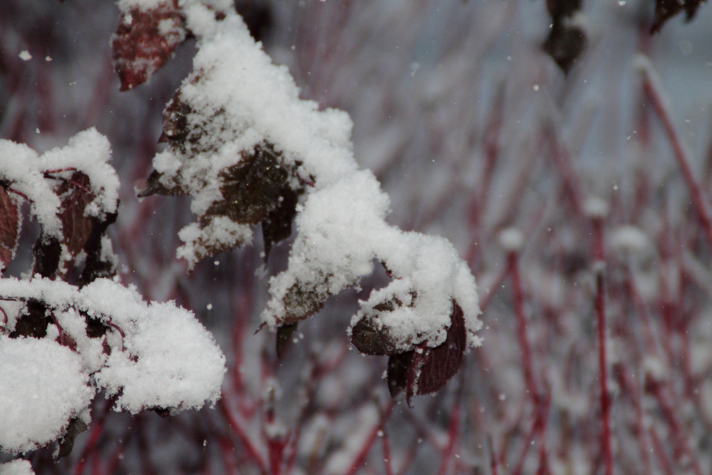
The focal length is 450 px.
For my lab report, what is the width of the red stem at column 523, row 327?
My estimate is 0.9 cm.
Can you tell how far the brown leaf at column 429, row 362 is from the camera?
24.0 cm.
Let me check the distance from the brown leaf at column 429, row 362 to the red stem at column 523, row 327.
Close to 27.8 cm.
